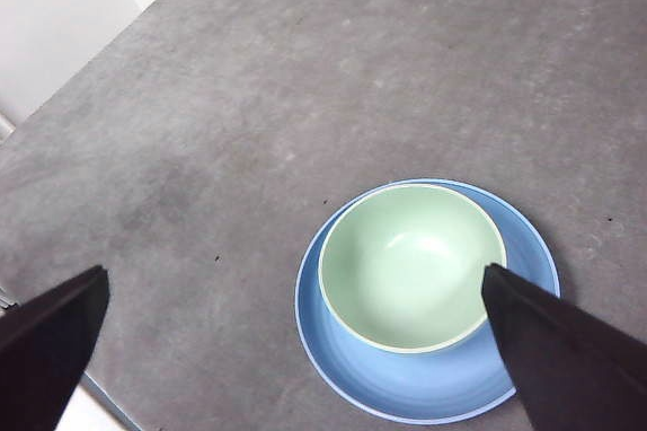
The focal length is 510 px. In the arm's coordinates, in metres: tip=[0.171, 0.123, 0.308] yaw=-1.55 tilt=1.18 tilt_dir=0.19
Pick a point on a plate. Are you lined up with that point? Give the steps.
Plate: pixel (450, 385)
Where the gripper would land if it went straight down: below the image
Offset right in the image ≈ 0.007 m
Offset up in the image ≈ 0.075 m
Image right, in the arm's axes = (cos(yaw), sin(yaw)) = (cos(-1.55), sin(-1.55)) = (0.021, -1.000)
Image up, in the arm's axes = (-sin(yaw), cos(yaw)) = (1.000, 0.021)
Move = offset right × image right + offset up × image up = 0.007 × (0.021, -1.000) + 0.075 × (1.000, 0.021) = (0.075, -0.005) m
New position = tip + move = (0.171, 0.123) + (0.075, -0.005) = (0.246, 0.118) m
Length of the move = √(0.075² + (-0.005)²) = 0.075 m
Lined up (within 0.02 m)? 0.075 ≥ 0.02, so no
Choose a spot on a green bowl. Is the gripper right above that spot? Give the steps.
Green bowl: pixel (405, 256)
Where the gripper would land if it went straight down: below the image
Offset right in the image ≈ -0.008 m
Offset up in the image ≈ 0.181 m
Image right, in the arm's axes = (cos(yaw), sin(yaw)) = (cos(-1.55), sin(-1.55)) = (0.021, -1.000)
Image up, in the arm's axes = (-sin(yaw), cos(yaw)) = (1.000, 0.021)
Move = offset right × image right + offset up × image up = -0.008 × (0.021, -1.000) + 0.181 × (1.000, 0.021) = (0.181, 0.012) m
New position = tip + move = (0.171, 0.123) + (0.181, 0.012) = (0.352, 0.135) m
Length of the move = √(0.181² + 0.012²) = 0.181 m
Lined up (within 0.02 m)? 0.181 ≥ 0.02, so no
